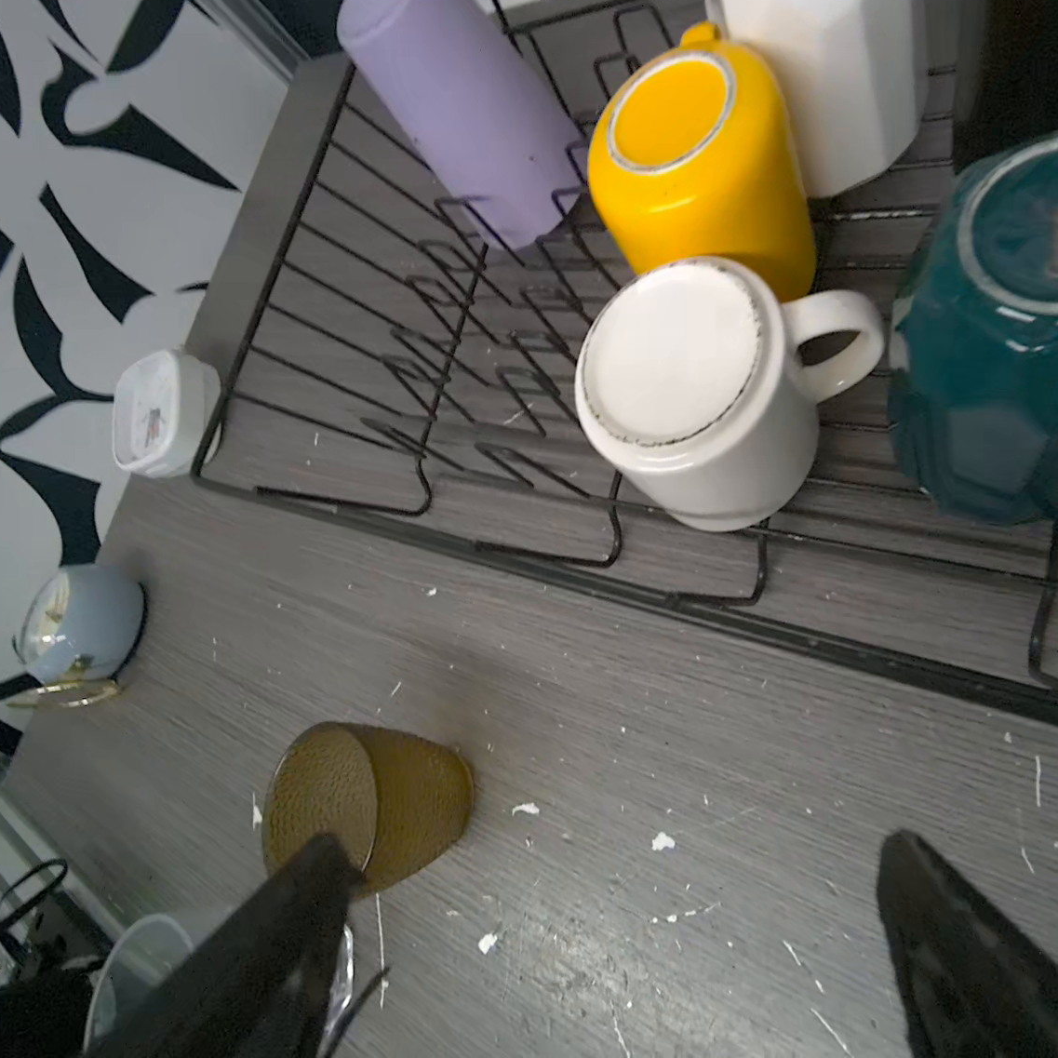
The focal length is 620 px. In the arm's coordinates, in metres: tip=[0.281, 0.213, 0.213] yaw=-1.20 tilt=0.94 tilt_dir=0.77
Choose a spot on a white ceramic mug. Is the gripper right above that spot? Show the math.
White ceramic mug: at (697, 389)
Going straight down, the gripper lands at: (837, 799)
Error right in the image ≈ -0.012 m
Error up in the image ≈ 0.128 m
Image right, in the arm's axes = (cos(yaw), sin(yaw)) = (cos(-1.20), sin(-1.20)) = (0.362, -0.932)
Image up, in the arm's axes = (-sin(yaw), cos(yaw)) = (0.932, 0.362)
Move = error right × image right + error up × image up = -0.012 × (0.362, -0.932) + 0.128 × (0.932, 0.362) = (0.115, 0.058) m
Goal = tip + move = (0.281, 0.213) + (0.115, 0.058) = (0.396, 0.271) m
Distance to move = √(0.115² + 0.058²) = 0.129 m
Lined up (within 0.02 m)? 0.129 ≥ 0.02, so no
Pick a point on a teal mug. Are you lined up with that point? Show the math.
Teal mug: at (1057, 303)
Going straight down, the gripper lands at: (837, 799)
Error right in the image ≈ 0.087 m
Error up in the image ≈ 0.108 m
Image right, in the arm's axes = (cos(yaw), sin(yaw)) = (cos(-1.20), sin(-1.20)) = (0.362, -0.932)
Image up, in the arm's axes = (-sin(yaw), cos(yaw)) = (0.932, 0.362)
Move = error right × image right + error up × image up = 0.087 × (0.362, -0.932) + 0.108 × (0.932, 0.362) = (0.132, -0.042) m
Goal = tip + move = (0.281, 0.213) + (0.132, -0.042) = (0.413, 0.171) m
Distance to move = √(0.132² + (-0.042)²) = 0.139 m
Lined up (within 0.02 m)? 0.139 ≥ 0.02, so no
